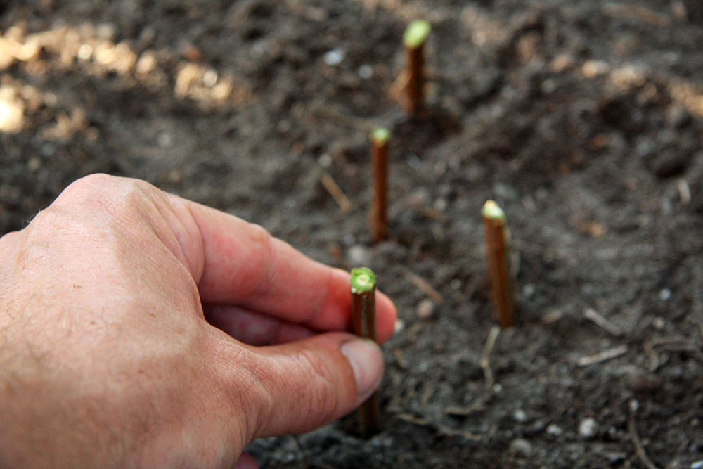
<question>what depth is the plant cutting at (365,332) at
Roughly is fine. Reply in plain English.</question>
<answer>About 36 cm.</answer>
